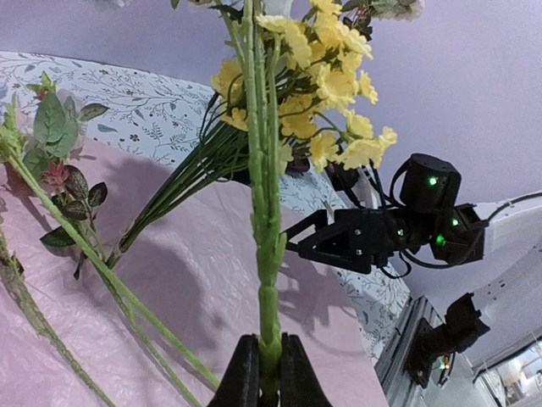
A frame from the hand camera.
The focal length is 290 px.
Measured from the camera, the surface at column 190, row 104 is 22.3 inches away.
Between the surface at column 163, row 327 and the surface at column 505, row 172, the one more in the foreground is the surface at column 163, row 327.
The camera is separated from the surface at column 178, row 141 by 17.7 inches.
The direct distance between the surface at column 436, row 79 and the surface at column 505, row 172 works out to 11.3 inches.
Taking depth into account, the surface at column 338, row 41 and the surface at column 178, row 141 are 15.0 inches apart.
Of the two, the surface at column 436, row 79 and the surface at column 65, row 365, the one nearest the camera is the surface at column 65, row 365.
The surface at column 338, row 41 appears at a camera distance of 4.6 inches.
